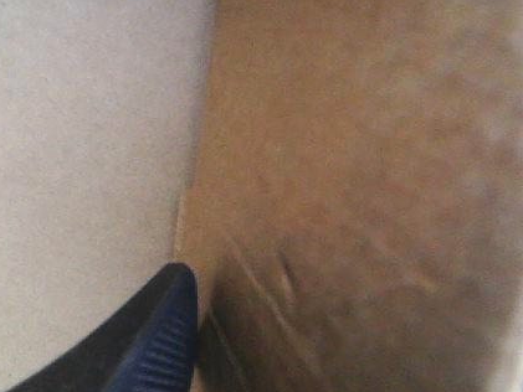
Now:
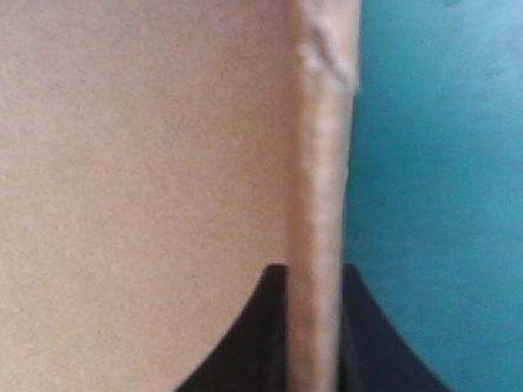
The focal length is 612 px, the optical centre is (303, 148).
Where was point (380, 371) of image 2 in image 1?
on the gripper
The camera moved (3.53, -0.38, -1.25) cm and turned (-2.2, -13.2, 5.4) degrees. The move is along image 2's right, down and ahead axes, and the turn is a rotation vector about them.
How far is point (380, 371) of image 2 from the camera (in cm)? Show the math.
In image 1: it moves with the camera, so can't triangulate
Depth by eye ≈ 8.2 cm
